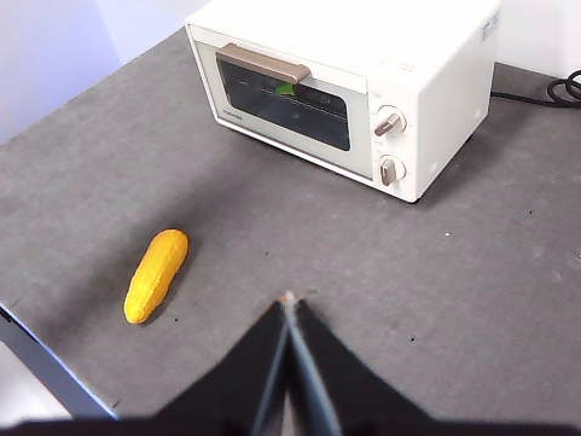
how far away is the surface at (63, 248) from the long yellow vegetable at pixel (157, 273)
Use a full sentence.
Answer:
The distance from the long yellow vegetable at pixel (157, 273) to the surface at (63, 248) is 19cm.
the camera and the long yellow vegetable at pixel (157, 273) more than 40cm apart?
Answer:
yes
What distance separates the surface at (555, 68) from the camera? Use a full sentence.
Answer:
The camera sees the surface at (555, 68) at a depth of 84cm.
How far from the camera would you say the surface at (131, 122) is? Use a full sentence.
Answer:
Measured from the camera, the surface at (131, 122) is 94cm away.
